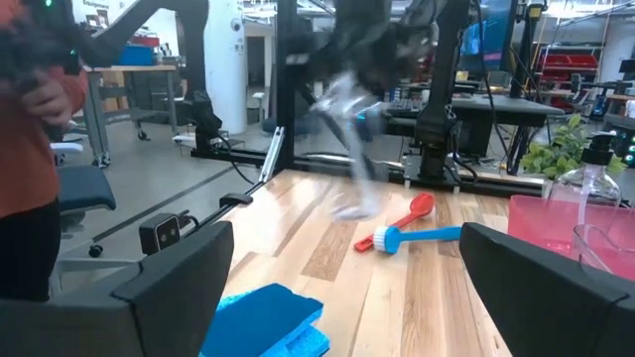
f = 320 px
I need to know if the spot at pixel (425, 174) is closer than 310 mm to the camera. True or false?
False.
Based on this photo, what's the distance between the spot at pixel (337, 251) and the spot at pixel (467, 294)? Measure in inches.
7.3 in.
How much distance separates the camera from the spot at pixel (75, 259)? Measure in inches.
62.5 in.
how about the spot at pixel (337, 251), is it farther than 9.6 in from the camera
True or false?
True.
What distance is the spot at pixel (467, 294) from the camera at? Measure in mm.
416 mm.
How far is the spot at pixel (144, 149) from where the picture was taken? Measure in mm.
3155 mm.
